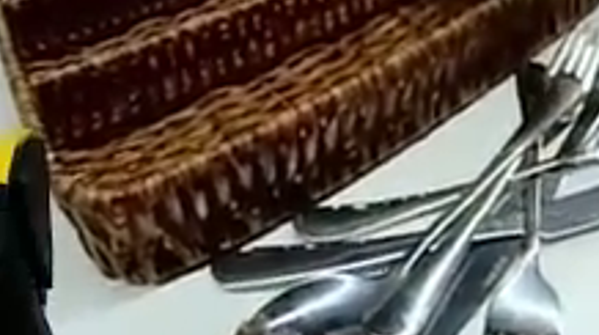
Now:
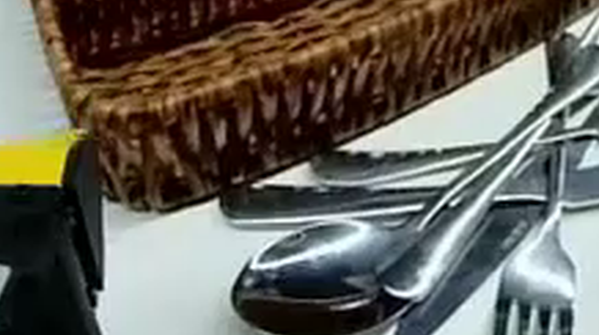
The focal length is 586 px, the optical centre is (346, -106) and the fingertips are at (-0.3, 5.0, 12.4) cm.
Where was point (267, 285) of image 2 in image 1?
out of view
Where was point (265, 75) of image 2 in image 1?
[235, 148]
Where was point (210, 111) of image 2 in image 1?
[188, 186]
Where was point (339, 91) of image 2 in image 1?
[311, 152]
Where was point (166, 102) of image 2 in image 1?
[145, 185]
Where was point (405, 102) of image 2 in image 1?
[379, 153]
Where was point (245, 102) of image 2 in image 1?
[222, 174]
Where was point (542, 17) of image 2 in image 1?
[508, 51]
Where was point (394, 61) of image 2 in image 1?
[363, 114]
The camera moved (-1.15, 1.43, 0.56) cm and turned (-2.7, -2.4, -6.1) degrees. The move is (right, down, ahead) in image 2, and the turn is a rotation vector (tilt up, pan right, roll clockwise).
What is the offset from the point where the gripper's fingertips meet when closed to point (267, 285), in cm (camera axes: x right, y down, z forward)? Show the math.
Same point in image 1: out of view, so can't triangulate
Estimated depth ≈ 13.2 cm
Right of the camera ≈ -2.2 cm
Down from the camera ≈ 10.6 cm
From the fingertips = (right, down, depth) - fingertips = (-2.2, 10.6, 13.2) - (-0.3, 5.0, 12.4) = (-1.9, 5.6, 0.8) cm
Would closing now pinch that exact spot? no
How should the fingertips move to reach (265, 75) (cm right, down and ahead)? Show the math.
Same point in image 1: (235, 148)
Lens distortion: too large to triangulate
Estimated depth ≈ 18.0 cm
Right of the camera ≈ -2.6 cm
Down from the camera ≈ 5.8 cm
From the fingertips = (right, down, depth) - fingertips = (-2.6, 5.8, 18.0) - (-0.3, 5.0, 12.4) = (-2.3, 0.8, 5.6) cm
Would closing now pinch that exact spot? no
